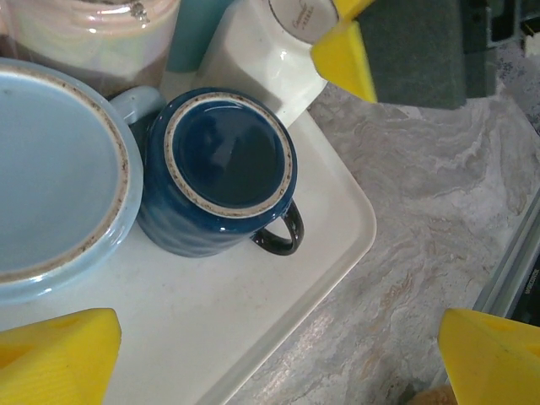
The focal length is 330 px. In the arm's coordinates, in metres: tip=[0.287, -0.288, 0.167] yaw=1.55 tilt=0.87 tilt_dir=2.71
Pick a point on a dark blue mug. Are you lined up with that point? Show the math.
Dark blue mug: pixel (228, 164)
Going straight down, the gripper lands at: (185, 320)
Error right in the image ≈ 0.000 m
Error up in the image ≈ 0.078 m
Image right, in the arm's axes = (cos(yaw), sin(yaw)) = (cos(1.55), sin(1.55)) = (0.021, 1.000)
Image up, in the arm's axes = (-sin(yaw), cos(yaw)) = (-1.000, 0.021)
Move = error right · image right + error up · image up = 0.000 · (0.021, 1.000) + 0.078 · (-1.000, 0.021) = (-0.078, 0.002) m
New position = tip + move = (0.287, -0.288) + (-0.078, 0.002) = (0.209, -0.286) m
Distance to move = √((-0.078)² + 0.002²) = 0.078 m
Lined up (within 0.02 m)? 0.078 ≥ 0.02, so no
